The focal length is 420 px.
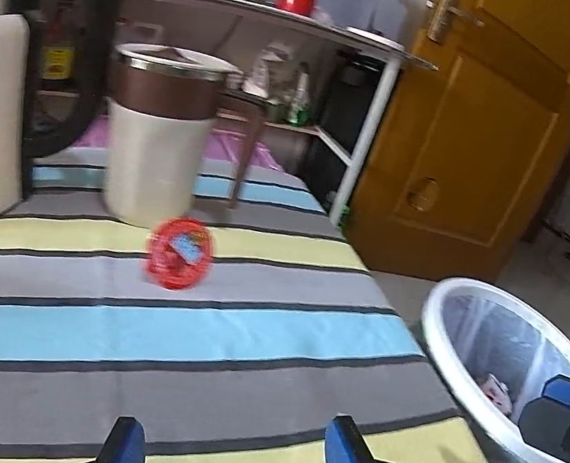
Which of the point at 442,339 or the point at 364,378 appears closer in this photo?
the point at 364,378

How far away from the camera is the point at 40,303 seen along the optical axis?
220 mm

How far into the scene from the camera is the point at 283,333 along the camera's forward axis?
26.8 centimetres

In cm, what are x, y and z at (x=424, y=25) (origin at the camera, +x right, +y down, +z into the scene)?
(41.2, -61.5, 108.1)

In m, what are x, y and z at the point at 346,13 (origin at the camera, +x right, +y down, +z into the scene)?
(0.193, -0.649, 1.119)

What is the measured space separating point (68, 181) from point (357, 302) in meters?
0.282

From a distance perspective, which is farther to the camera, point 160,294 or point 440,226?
point 440,226

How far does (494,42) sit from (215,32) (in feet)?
2.853

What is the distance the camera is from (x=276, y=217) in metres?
0.412

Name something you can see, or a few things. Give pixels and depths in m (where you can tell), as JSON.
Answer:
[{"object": "brown band", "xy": [160, 89]}, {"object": "striped tablecloth", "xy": [106, 357], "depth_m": 0.204}, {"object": "red round wrapper", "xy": [178, 252], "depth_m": 0.268}]

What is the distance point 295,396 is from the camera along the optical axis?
22.4cm

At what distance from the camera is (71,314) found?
22.2 centimetres

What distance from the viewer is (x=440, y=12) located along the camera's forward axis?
103.7cm

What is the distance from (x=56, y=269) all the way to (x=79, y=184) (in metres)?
0.134

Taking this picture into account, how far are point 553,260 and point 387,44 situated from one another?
258.0 centimetres

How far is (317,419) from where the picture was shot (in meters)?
0.214

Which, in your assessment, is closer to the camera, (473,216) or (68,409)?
(68,409)

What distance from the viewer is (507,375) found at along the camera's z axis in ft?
1.461
